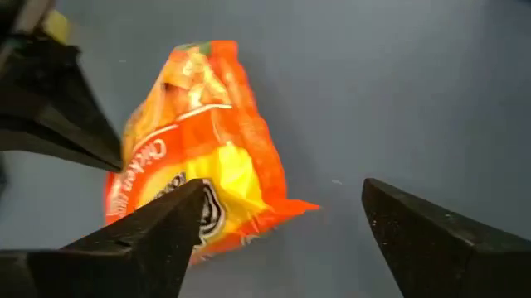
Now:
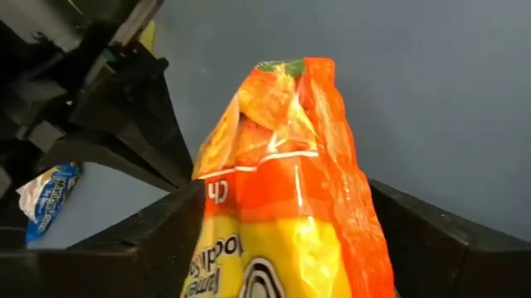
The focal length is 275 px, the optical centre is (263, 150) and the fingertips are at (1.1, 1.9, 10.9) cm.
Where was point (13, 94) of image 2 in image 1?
out of view
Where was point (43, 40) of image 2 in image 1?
out of view
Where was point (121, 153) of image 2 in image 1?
[48, 135]
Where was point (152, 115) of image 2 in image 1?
[71, 99]
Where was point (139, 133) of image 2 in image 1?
[62, 116]
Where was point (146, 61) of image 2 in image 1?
[57, 49]
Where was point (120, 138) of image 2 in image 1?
[42, 123]
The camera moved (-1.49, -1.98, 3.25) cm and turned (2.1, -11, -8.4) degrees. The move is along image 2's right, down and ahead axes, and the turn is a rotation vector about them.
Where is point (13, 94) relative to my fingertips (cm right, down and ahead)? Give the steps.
In image 1: out of view, so can't triangulate
Depth ≈ 12.4 cm
Right of the camera = (x - centre x) × depth / focal length = (13 - 263) × 12.4 / 275 = -11.3 cm
Down from the camera = (y - centre y) × depth / focal length = (94 - 150) × 12.4 / 275 = -2.5 cm
From the fingertips = (right, down, depth) - fingertips = (-11.3, -2.5, 12.4) - (1.1, 1.9, 10.9) = (-12.4, -4.4, 1.5) cm
Is that point where the fingertips would close? no
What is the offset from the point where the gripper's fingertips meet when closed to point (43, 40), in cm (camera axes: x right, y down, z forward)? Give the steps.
In image 1: out of view, so can't triangulate
Depth ≈ 11.3 cm
Right of the camera ≈ -9.2 cm
Down from the camera ≈ -4.6 cm
From the fingertips = (right, down, depth) - fingertips = (-9.2, -4.6, 11.3) - (1.1, 1.9, 10.9) = (-10.3, -6.5, 0.4) cm
Is that point where the fingertips would close? no
